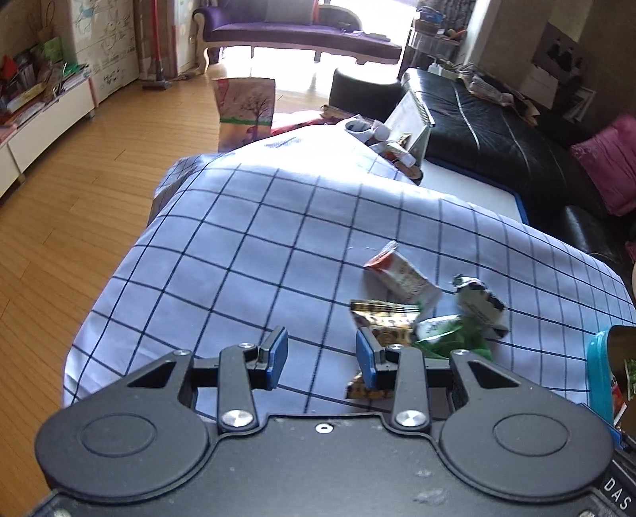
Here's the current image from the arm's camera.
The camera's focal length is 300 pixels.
depth from camera for pixel column 77, row 277
(Unit: cm) Round it. Answer: approximately 77 centimetres
Nearer to camera: pixel column 89, row 169, or pixel column 182, row 126? Answer: pixel column 89, row 169
Report the depth value at pixel column 315, row 363. (Unit: cm) Round it. Answer: approximately 19 centimetres
I'd like to know which is nearer the camera: pixel column 367, row 10 or pixel column 460, row 43. Answer: pixel column 460, row 43
What's the z-distance of pixel column 469, row 408 from the camera, in cm? Round it. Answer: approximately 6 centimetres
